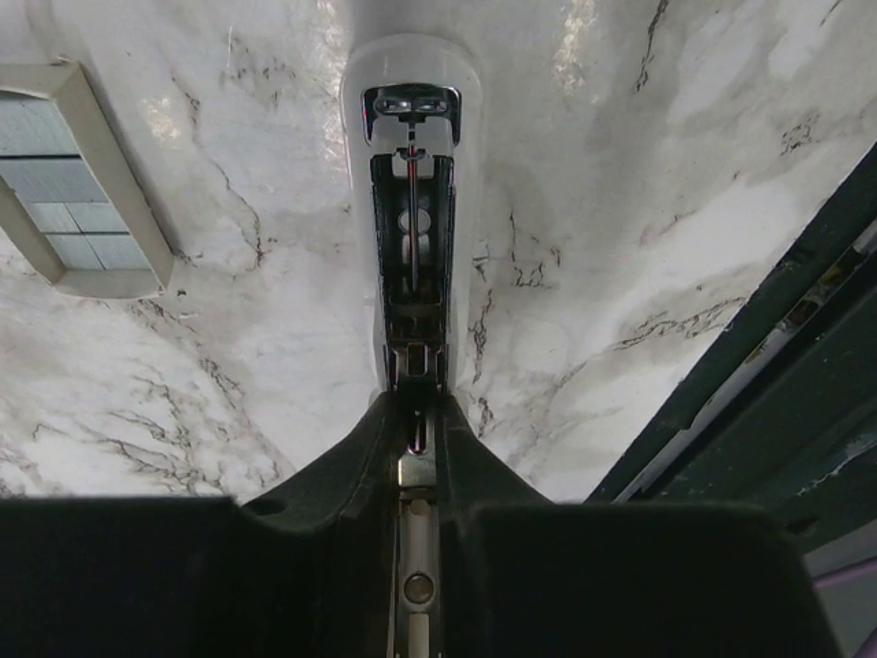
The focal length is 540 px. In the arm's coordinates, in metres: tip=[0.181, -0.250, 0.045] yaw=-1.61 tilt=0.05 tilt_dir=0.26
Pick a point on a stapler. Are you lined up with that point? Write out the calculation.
Stapler: at (413, 206)
Going straight down, the gripper lands at: (419, 403)
Error right in the picture ≈ 0.001 m
Error up in the picture ≈ 0.059 m
Picture right, in the arm's axes = (cos(yaw), sin(yaw)) = (cos(-1.61), sin(-1.61)) = (-0.039, -0.999)
Picture up, in the arm's axes = (-sin(yaw), cos(yaw)) = (0.999, -0.039)
Move = error right * picture right + error up * picture up = 0.001 * (-0.039, -0.999) + 0.059 * (0.999, -0.039) = (0.059, -0.003) m
New position = tip + move = (0.181, -0.250) + (0.059, -0.003) = (0.240, -0.253) m
Length of the move = sqrt(0.059^2 + (-0.003)^2) = 0.059 m
Lined up (within 0.02 m)? 0.059 >= 0.02, so no
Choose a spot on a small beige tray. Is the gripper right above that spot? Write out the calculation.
Small beige tray: at (67, 178)
Going straight down, the gripper lands at: (419, 403)
Error right in the picture ≈ -0.078 m
Error up in the picture ≈ 0.058 m
Picture right, in the arm's axes = (cos(yaw), sin(yaw)) = (cos(-1.61), sin(-1.61)) = (-0.039, -0.999)
Picture up, in the arm's axes = (-sin(yaw), cos(yaw)) = (0.999, -0.039)
Move = error right * picture right + error up * picture up = -0.078 * (-0.039, -0.999) + 0.058 * (0.999, -0.039) = (0.061, 0.076) m
New position = tip + move = (0.181, -0.250) + (0.061, 0.076) = (0.242, -0.174) m
Length of the move = sqrt(0.061^2 + 0.076^2) = 0.097 m
Lined up (within 0.02 m)? 0.097 >= 0.02, so no
